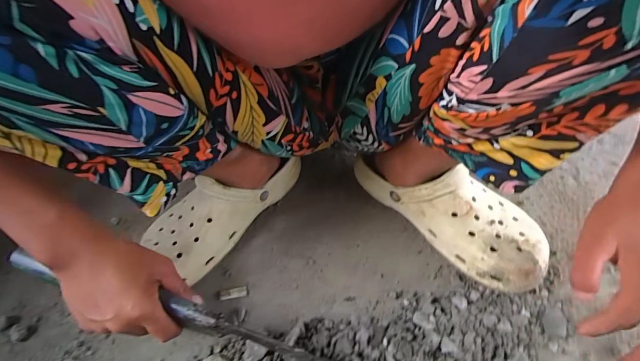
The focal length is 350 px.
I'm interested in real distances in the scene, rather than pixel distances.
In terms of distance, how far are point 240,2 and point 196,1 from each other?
27 millimetres

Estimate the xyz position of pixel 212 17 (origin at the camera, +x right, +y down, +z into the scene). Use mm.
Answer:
(-65, -98, 213)

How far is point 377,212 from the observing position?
0.472m

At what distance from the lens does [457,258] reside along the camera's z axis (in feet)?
1.281

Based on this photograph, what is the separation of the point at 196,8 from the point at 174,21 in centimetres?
2.3

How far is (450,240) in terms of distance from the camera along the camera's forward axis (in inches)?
15.44

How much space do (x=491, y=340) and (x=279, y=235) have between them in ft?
0.866

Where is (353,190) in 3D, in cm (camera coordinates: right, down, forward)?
(4.9, 1.6, 51.1)

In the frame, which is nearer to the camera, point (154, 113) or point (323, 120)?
point (154, 113)

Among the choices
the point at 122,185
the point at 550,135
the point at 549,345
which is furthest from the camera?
the point at 549,345

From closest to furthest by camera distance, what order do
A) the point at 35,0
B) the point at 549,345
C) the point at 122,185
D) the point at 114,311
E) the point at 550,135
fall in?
the point at 35,0 → the point at 550,135 → the point at 122,185 → the point at 114,311 → the point at 549,345

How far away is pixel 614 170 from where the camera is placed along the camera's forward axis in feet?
1.626

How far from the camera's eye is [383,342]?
1.084 ft

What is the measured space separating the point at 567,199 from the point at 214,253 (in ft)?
1.503

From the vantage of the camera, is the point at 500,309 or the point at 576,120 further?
the point at 500,309

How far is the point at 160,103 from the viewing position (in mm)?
235

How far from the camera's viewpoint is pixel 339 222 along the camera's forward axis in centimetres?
47.2

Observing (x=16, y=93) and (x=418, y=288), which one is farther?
(x=418, y=288)

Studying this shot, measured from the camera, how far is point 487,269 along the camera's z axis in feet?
1.180

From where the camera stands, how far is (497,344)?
33.5cm

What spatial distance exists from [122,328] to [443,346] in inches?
11.74

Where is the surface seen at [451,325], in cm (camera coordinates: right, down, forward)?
(13.2, 14.7, 35.1)

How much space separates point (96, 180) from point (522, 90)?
29.6 centimetres
